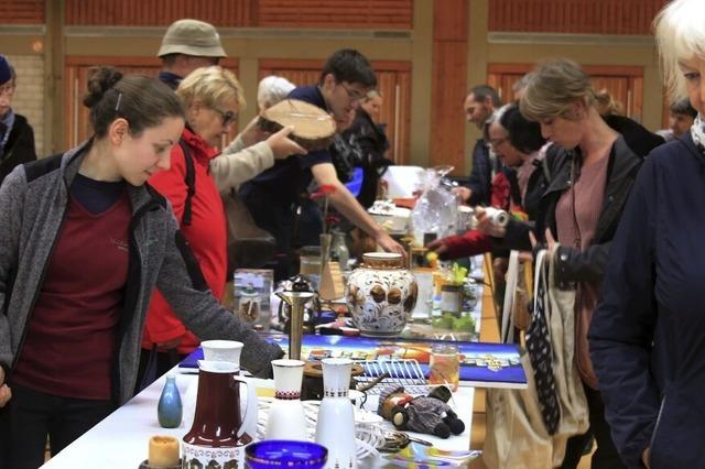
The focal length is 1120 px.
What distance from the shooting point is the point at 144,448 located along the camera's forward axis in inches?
85.4

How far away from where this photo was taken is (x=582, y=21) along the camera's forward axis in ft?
37.3

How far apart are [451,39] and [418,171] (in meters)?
3.24

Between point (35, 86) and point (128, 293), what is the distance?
31.7 feet

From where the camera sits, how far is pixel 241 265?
4492mm

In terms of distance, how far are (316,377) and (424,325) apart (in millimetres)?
1631

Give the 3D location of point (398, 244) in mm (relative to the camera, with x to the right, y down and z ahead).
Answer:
(201, 46, 4934)

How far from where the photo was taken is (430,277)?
14.3 ft

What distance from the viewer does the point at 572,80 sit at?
3.54m

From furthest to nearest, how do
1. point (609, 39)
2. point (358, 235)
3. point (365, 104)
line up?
point (609, 39) > point (365, 104) > point (358, 235)

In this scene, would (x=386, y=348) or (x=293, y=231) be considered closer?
(x=386, y=348)

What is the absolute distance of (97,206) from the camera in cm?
272

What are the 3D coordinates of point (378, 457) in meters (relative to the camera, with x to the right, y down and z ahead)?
(0.05, 0.43, 2.16)

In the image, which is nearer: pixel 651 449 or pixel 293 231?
pixel 651 449

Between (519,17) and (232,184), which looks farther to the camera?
(519,17)

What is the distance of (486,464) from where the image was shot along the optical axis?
3.82m

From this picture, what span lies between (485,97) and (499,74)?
2.64 metres

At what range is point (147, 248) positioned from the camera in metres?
2.76

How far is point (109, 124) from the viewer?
2734 mm

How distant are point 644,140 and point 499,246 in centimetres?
154

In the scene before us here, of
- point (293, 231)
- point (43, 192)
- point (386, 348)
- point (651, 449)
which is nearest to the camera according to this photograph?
point (651, 449)

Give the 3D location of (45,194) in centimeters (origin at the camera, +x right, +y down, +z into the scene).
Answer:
(-72, -9, 265)

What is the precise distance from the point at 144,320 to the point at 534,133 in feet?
9.17
